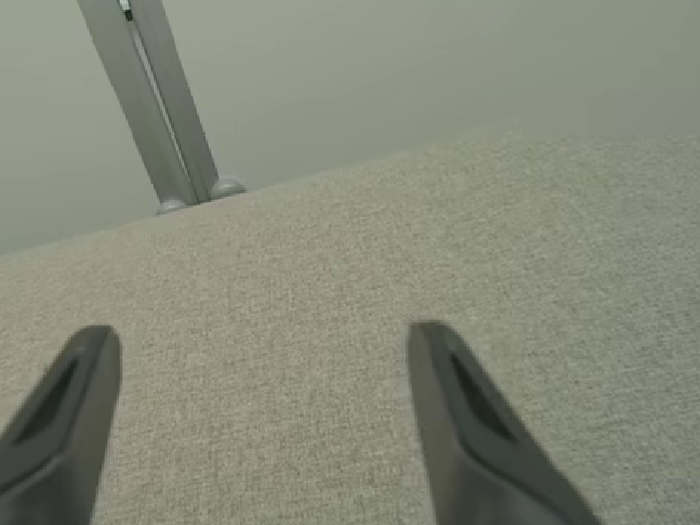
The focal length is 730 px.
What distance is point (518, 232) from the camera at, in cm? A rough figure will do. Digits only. 36
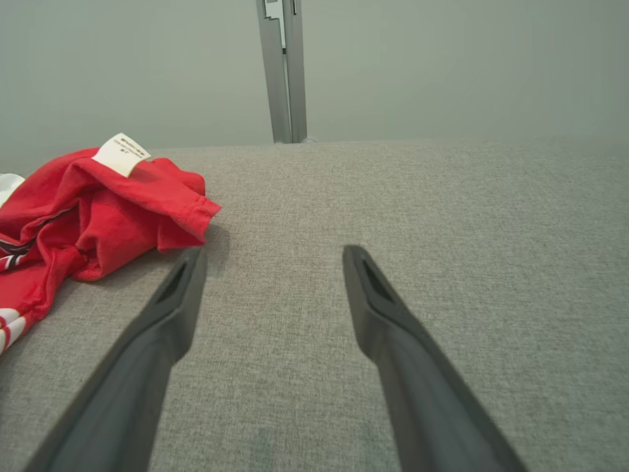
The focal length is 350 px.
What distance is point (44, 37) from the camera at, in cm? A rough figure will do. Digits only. 54
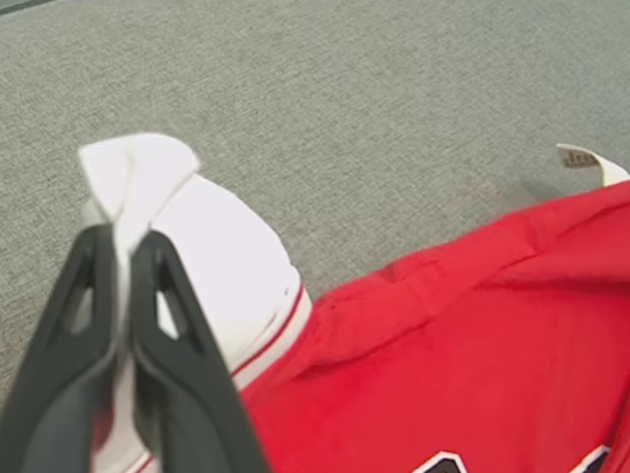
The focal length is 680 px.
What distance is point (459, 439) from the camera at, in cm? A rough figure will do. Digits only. 26
